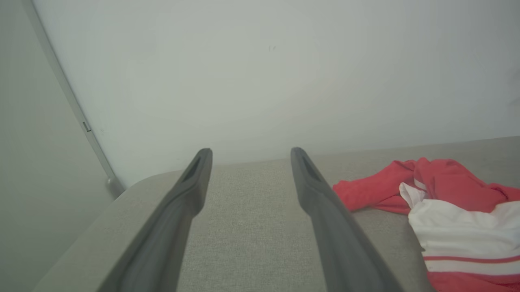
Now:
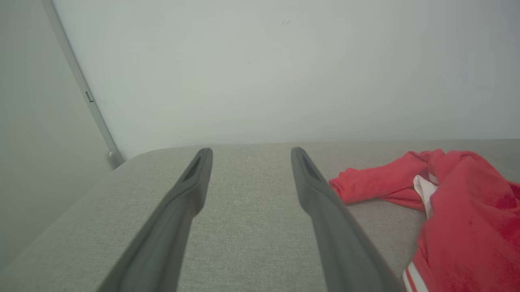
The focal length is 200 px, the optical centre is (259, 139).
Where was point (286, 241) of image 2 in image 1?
[290, 254]
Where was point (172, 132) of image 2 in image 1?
[170, 156]
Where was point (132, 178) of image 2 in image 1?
[137, 205]
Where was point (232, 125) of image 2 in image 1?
[228, 144]
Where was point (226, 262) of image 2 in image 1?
[237, 279]
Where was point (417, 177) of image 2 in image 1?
[401, 184]
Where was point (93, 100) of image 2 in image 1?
[90, 130]
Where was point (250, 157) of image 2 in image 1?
[249, 176]
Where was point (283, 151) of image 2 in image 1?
[280, 168]
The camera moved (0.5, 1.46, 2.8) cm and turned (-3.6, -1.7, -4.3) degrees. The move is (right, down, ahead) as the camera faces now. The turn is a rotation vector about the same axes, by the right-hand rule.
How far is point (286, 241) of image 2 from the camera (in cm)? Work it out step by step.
Match in image 1: (290, 254)
Lens distortion: small
Without the rotation = (290, 254) rotated by (3.6, 1.7, 4.3) degrees = (287, 240)
Disparity in x = 287 - 286 = 1 px, too small to triangulate
Depth by eye ≈ 22.7 cm
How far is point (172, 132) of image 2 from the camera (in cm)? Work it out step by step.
Match in image 1: (170, 156)
Lens distortion: small
Without the rotation = (170, 156) rotated by (3.6, 1.7, 4.3) degrees = (177, 137)
Disparity in x = 177 - 172 = 5 px, too small to triangulate
Depth by eye ≈ 70.4 cm
